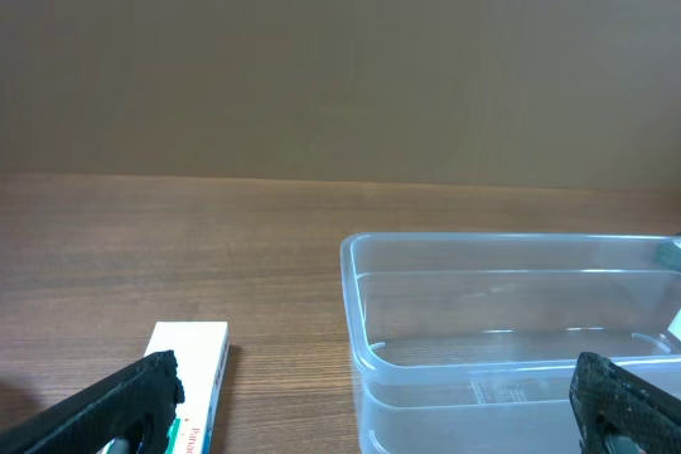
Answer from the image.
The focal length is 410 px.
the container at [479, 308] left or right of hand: right
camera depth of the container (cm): 34.5
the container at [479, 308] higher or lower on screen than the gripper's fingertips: higher
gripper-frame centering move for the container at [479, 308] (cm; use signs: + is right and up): (8.5, -14.0)
